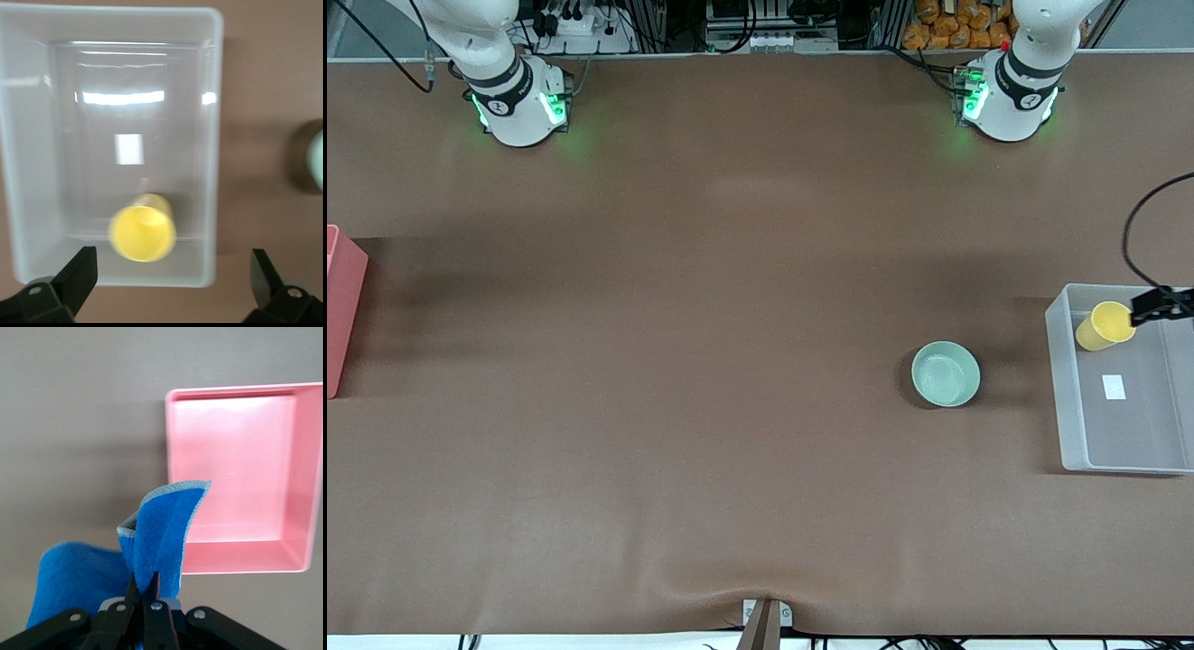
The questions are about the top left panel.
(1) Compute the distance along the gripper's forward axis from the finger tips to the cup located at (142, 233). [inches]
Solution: 7.9 in forward.
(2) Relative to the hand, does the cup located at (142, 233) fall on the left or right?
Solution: Looks like left.
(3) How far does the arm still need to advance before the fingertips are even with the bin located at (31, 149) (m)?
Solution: 0.177 m ahead.
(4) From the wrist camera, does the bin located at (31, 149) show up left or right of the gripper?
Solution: Left.
